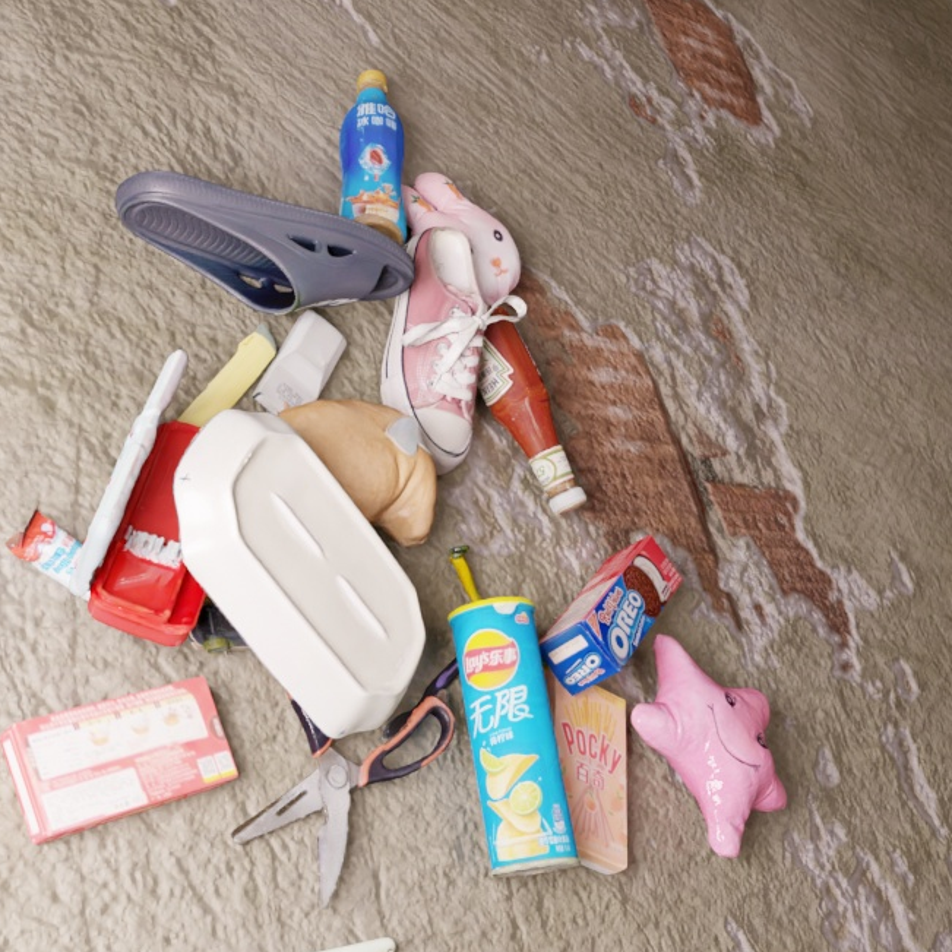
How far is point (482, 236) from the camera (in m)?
1.307
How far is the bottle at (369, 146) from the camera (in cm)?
130.2
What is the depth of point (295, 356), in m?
1.139
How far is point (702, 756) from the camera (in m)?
1.180
